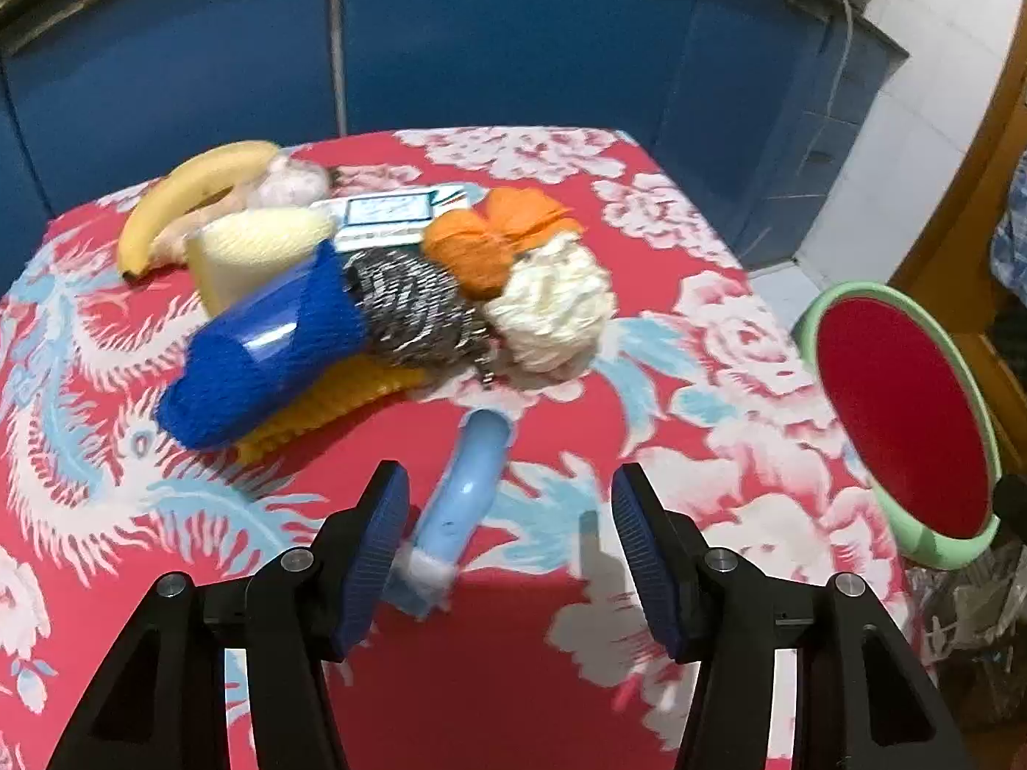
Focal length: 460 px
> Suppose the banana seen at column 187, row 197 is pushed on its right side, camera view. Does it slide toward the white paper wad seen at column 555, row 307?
no
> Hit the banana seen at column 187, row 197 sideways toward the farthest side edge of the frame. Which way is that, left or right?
right
